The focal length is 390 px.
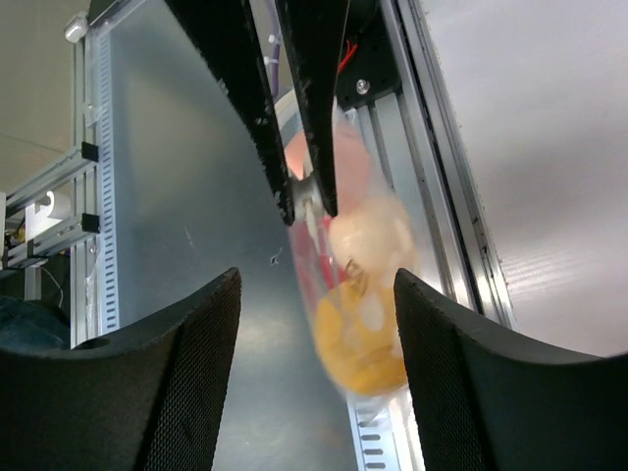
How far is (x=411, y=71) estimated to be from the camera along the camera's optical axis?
37.0cm

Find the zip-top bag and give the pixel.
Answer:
(368, 235)

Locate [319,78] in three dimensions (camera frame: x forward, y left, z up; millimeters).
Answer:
(100, 0, 42)

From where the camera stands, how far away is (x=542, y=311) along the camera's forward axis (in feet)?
0.95

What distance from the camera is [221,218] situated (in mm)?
467

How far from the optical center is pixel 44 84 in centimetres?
93.9

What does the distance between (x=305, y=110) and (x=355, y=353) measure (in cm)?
12.2

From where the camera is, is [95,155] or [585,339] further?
[95,155]

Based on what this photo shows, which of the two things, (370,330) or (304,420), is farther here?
(304,420)

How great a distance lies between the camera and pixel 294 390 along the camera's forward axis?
38.2 centimetres

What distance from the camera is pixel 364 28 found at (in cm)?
38.8

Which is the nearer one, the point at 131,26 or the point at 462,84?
the point at 462,84

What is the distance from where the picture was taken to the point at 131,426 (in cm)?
7.5

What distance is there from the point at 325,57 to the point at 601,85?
300 mm

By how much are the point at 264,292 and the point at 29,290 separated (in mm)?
691

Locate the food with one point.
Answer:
[361, 345]

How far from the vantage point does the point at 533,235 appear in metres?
0.30

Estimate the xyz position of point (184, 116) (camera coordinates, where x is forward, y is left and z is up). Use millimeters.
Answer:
(531, 185, 169)

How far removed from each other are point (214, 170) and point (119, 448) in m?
0.44
